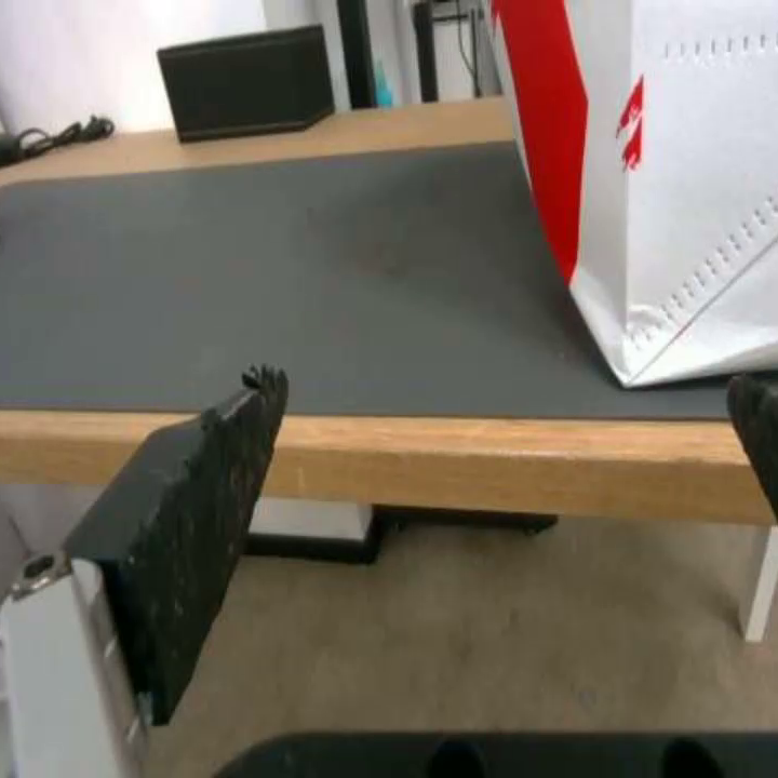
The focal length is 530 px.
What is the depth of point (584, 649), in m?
1.033
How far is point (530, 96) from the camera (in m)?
0.234
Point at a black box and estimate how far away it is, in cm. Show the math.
Location: (245, 84)
Opposite edges: (167, 97), (329, 74)
Apparent size = sqrt((329 - 167)**2 + (97 - 74)**2) = 164 px
Real size ~ 22.8 cm
Depth = focal length * real size / apparent size = 530 * 22.8 / 164 = 73.7 cm
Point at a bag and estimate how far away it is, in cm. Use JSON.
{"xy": [753, 169], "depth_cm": 19.3}
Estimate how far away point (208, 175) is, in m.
0.592
